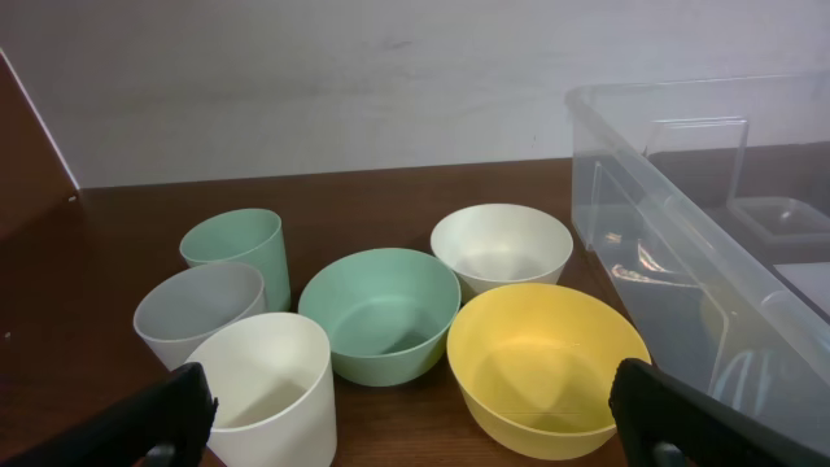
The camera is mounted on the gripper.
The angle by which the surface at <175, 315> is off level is 77°.
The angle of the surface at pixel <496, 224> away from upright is 14°.
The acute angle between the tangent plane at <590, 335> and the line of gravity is 15°.
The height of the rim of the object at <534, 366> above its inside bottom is 4.6 cm.
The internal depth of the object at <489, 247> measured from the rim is 4.5 cm.
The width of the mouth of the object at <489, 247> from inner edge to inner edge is 11.0 cm.
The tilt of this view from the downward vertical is 58°.
